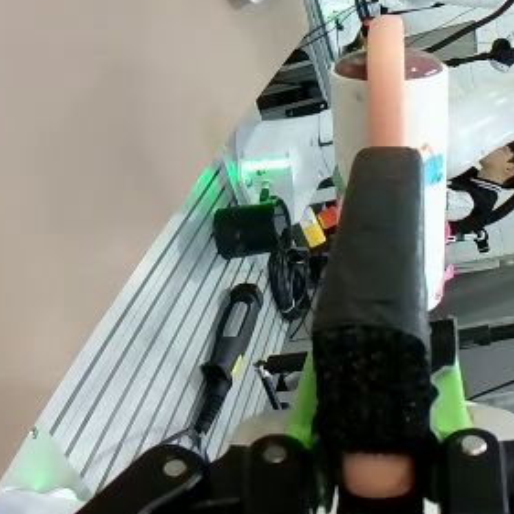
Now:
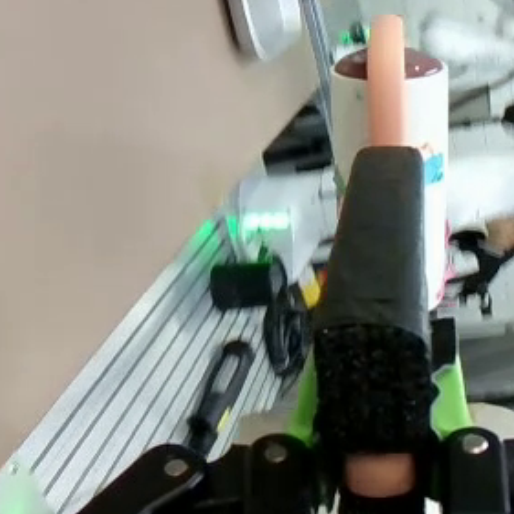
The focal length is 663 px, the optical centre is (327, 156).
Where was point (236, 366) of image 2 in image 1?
[245, 312]
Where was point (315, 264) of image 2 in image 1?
[315, 206]
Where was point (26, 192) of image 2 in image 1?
[34, 144]
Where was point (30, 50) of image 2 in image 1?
out of view
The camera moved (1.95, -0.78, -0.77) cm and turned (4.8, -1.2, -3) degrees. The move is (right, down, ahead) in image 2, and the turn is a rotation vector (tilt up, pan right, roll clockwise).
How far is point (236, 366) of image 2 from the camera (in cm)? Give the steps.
In image 1: (245, 312)
Lens distortion: too large to triangulate
Depth ≈ 96.6 cm
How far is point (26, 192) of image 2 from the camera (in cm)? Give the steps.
In image 1: (34, 144)
Lens distortion: too large to triangulate
Depth ≈ 39.9 cm
